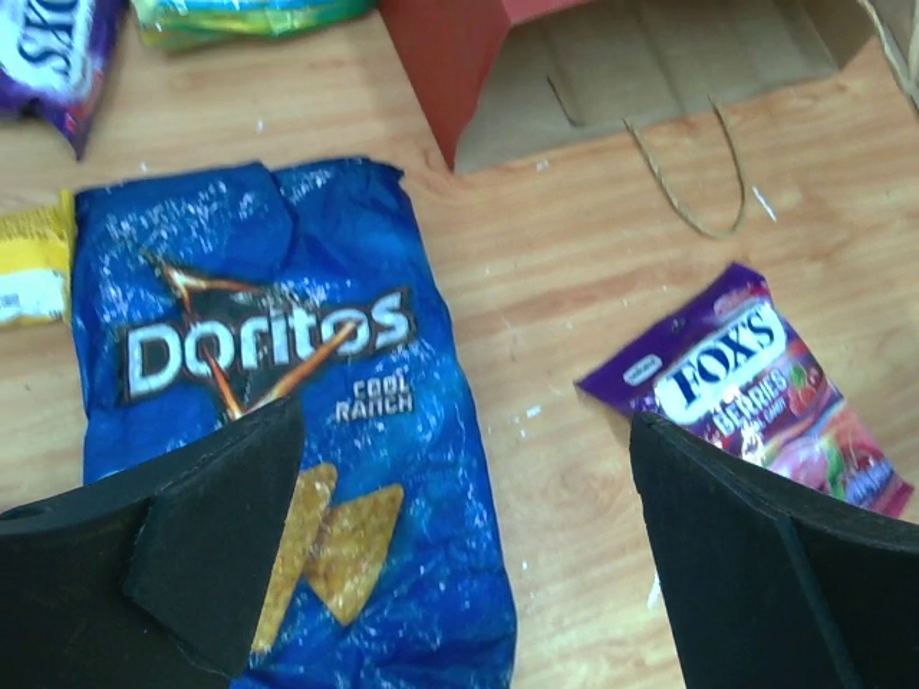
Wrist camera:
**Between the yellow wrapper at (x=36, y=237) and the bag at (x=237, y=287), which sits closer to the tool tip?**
bag

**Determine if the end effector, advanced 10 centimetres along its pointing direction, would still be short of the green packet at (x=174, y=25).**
Yep.

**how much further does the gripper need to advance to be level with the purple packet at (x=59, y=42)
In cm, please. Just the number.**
20.1

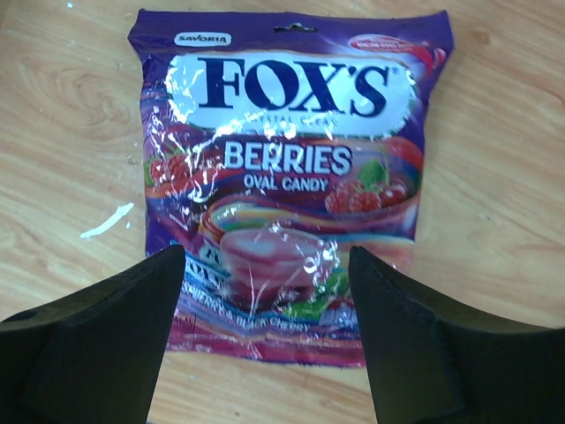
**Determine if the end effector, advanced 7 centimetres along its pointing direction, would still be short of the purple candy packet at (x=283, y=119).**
Nope.

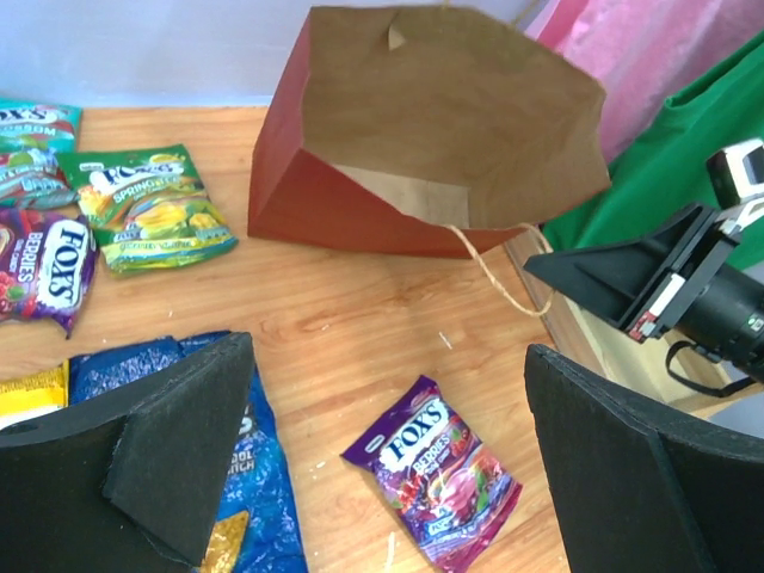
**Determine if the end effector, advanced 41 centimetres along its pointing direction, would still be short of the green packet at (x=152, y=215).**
Nope.

